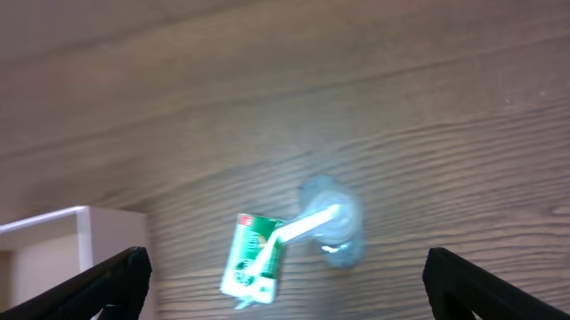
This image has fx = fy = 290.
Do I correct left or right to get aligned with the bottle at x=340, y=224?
Right, no doubt.
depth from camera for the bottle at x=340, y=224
Roughly 18.2 centimetres.
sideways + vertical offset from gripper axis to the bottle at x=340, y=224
Move the gripper 3.6 centimetres to the right and 4.2 centimetres down.
